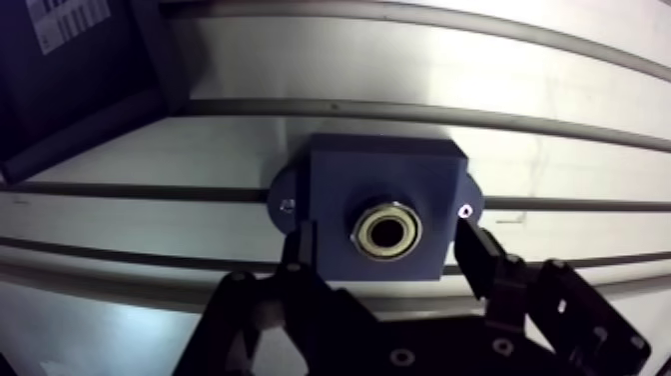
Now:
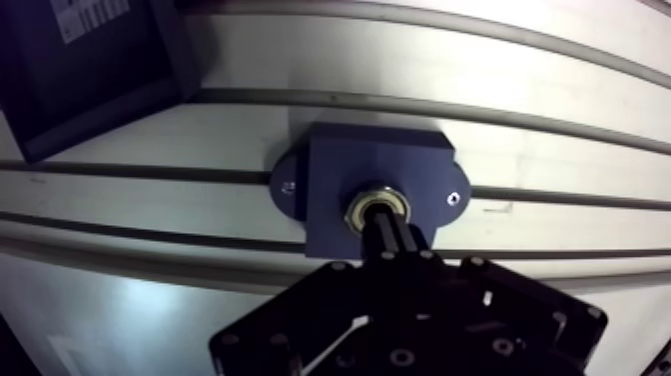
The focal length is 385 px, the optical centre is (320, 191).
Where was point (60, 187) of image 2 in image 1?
[45, 209]
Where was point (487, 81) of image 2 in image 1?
[499, 84]
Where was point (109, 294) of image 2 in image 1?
[100, 320]
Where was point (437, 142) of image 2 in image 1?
[449, 151]
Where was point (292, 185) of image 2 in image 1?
[291, 203]
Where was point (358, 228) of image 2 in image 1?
[366, 247]
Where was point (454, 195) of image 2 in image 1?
[466, 207]
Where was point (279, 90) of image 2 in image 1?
[274, 99]
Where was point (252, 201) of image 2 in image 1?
[248, 221]
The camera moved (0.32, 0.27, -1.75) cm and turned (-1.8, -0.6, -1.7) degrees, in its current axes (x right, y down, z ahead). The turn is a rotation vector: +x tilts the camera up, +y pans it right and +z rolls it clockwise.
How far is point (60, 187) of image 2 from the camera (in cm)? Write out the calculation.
In image 1: (45, 209)
Lens distortion: too large to triangulate
Depth by eye ≈ 23.3 cm
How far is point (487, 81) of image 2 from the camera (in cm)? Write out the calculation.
In image 1: (499, 84)
Lens distortion: too large to triangulate
Depth by eye ≈ 19.2 cm
